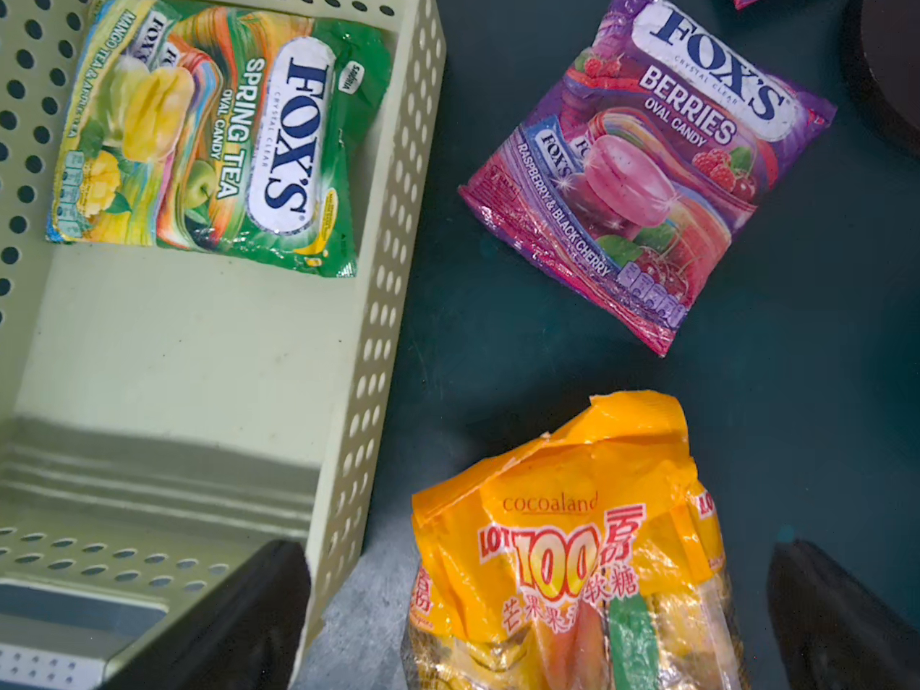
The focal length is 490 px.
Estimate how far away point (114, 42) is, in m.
0.263
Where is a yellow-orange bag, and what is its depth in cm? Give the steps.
Position in the image: (569, 610)
Opposite edges: (422, 565), (723, 565)
Apparent span = 723 - 422 = 301 px
Actual span: about 12.6 cm
Distance = focal length * actual span / apparent span = 490 * 12.6 / 301 = 20.5 cm
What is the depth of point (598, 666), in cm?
20.1
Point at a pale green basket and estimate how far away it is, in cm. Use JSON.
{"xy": [92, 414], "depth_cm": 25.6}
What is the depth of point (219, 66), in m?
0.260
